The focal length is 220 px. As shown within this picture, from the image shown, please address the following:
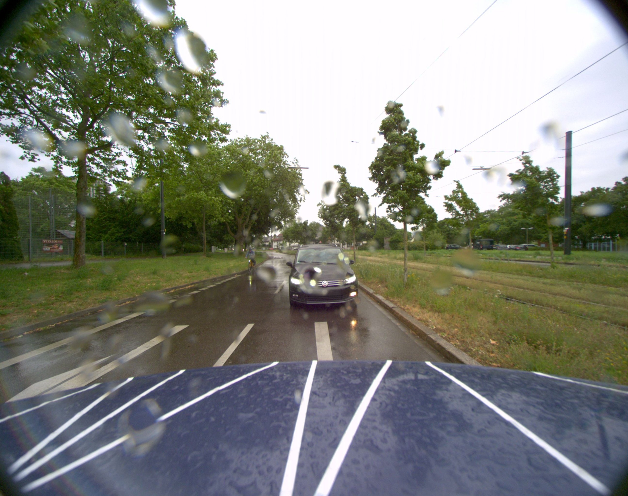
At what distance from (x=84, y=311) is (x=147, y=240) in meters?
23.2

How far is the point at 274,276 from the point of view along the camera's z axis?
12.7m

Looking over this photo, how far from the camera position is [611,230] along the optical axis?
31.8 metres

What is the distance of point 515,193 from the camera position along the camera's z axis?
12.2 m

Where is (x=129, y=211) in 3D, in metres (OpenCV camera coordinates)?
(-18.70, -3.90, 22.27)

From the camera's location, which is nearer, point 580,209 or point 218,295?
point 218,295

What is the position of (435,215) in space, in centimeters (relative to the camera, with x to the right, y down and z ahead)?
(1188, -346, 2179)

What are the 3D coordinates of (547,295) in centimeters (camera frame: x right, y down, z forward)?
(718, 137, 681)

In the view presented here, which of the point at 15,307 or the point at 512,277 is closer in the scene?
the point at 15,307

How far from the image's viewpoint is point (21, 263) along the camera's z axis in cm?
1321

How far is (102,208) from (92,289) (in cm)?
1878

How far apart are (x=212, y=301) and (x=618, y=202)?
4293cm

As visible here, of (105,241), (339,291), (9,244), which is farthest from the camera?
(105,241)

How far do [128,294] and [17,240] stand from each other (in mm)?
13822

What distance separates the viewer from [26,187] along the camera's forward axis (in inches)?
1344

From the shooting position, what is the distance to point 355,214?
44.6 ft

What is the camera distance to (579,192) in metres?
35.0

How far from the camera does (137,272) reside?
11.2 m

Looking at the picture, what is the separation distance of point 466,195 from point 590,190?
109 feet

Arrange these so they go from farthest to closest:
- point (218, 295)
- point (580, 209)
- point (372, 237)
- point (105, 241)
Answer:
point (372, 237) > point (580, 209) > point (105, 241) > point (218, 295)

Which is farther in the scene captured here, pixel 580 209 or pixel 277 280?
pixel 580 209

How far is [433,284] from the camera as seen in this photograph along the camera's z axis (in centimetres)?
750

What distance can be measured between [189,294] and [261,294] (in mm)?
2868
